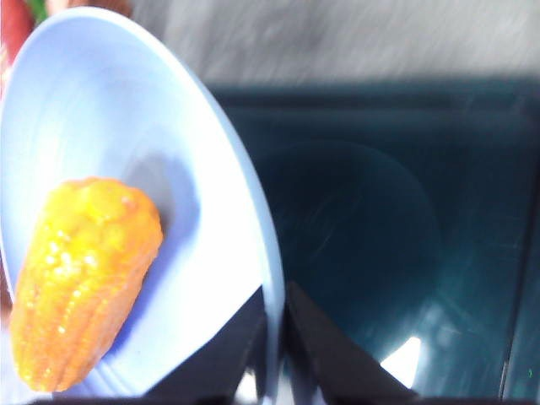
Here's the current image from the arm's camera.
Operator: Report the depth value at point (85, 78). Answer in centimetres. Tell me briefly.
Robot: In this image, the depth of point (85, 78) is roughly 16.8 centimetres.
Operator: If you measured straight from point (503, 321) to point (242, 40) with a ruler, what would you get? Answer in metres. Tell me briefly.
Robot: distance from point (503, 321) to point (242, 40) is roughly 0.219 metres
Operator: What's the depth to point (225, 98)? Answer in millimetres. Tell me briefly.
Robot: From the viewpoint of this photo, point (225, 98) is 256 millimetres away.
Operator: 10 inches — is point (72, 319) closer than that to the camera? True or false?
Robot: True
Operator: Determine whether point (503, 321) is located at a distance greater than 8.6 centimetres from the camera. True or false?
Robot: True
